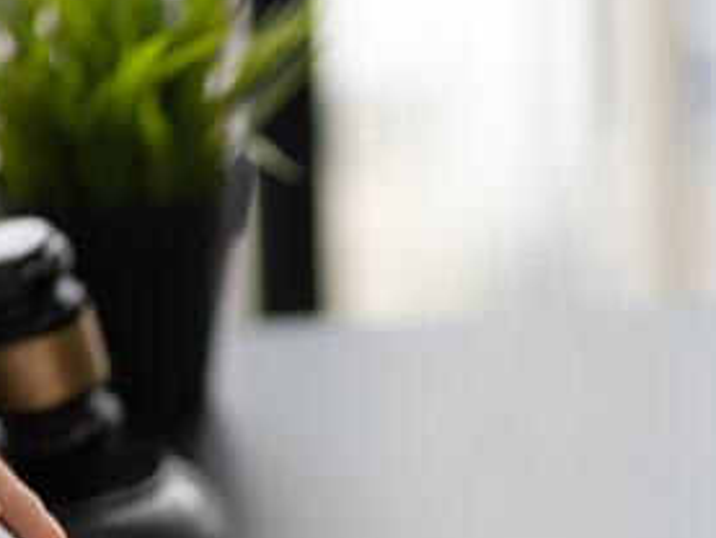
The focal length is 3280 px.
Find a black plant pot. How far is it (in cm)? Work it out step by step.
Pixel: (153, 288)
Opposite edges: (143, 205), (169, 428)
Span in pixels = sqrt((169 - 143)^2 + (428 - 205)^2) = 225 px
Real span ≈ 12.6 cm
Distance from the camera = focal length * real span / span in pixels = 3280 * 12.6 / 225 = 183.7 cm
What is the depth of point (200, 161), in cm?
181.3
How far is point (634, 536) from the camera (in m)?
1.59
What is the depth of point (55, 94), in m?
1.76
